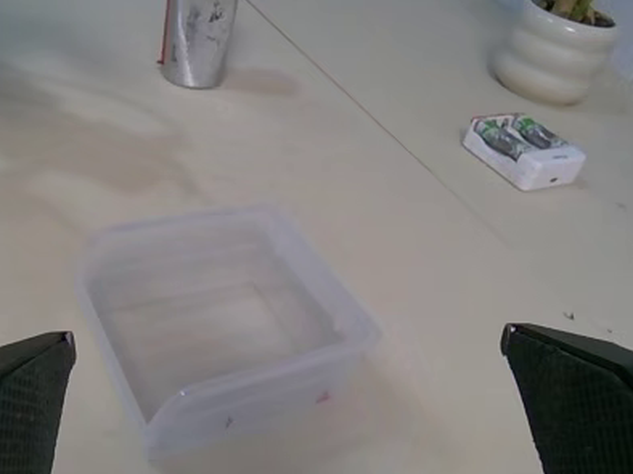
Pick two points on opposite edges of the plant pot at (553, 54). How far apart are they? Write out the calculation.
Real size ≈ 9.9 cm
Opposite edges: (505, 37), (600, 71)
Apparent size = sqrt((600 - 505)^2 + (71 - 37)^2) = 101 px
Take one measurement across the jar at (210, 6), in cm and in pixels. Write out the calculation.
Real size ≈ 5.3 cm
Opposite edges: (166, 1), (236, 9)
Apparent size = sqrt((236 - 166)^2 + (9 - 1)^2) = 70 px
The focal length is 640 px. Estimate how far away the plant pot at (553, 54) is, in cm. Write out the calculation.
Distance = focal length * real size / apparent size = 640 * 9.9 / 101 = 62.7 cm
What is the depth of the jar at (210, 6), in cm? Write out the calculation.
Distance = focal length * real size / apparent size = 640 * 5.3 / 70 = 48.5 cm
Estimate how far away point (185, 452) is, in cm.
26.4
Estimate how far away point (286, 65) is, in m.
0.60
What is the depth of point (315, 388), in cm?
29.2
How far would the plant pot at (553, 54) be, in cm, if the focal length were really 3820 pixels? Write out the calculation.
Distance = focal length * real size / apparent size = 3820 * 9.9 / 101 = 374.4 cm
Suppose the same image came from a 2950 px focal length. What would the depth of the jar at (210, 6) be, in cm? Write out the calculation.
Distance = focal length * real size / apparent size = 2950 * 5.3 / 70 = 223.4 cm
